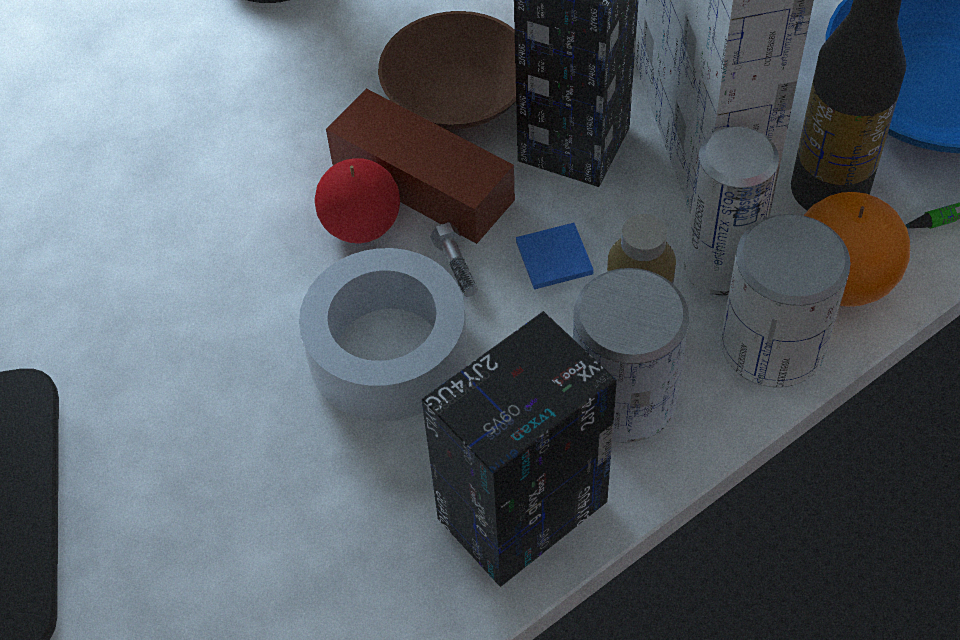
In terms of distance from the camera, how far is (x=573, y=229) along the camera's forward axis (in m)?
1.109

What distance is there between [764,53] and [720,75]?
0.104ft

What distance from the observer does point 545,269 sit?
3.573 ft

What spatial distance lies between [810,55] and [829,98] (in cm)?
20.2

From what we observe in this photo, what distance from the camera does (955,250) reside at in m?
1.092

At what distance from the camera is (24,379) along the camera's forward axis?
104.7 cm

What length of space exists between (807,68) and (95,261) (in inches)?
23.18

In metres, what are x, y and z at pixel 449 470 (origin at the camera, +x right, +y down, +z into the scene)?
(-0.019, 0.092, 0.893)

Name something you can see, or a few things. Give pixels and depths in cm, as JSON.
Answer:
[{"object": "box", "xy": [521, 446], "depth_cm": 83.3}, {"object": "block", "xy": [426, 164], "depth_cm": 110.2}]

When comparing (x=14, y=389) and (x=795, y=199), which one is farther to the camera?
(x=795, y=199)

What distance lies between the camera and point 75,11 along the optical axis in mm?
1268

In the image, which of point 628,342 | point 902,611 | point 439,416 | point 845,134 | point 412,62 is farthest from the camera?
point 902,611

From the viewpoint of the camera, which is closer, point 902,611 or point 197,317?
point 197,317

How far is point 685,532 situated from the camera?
185.0 cm

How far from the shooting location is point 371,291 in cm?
106.1

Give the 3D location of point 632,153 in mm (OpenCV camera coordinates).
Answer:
(120, -131, 1156)

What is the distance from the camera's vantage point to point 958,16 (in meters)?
1.204

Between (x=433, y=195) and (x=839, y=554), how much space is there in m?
0.953
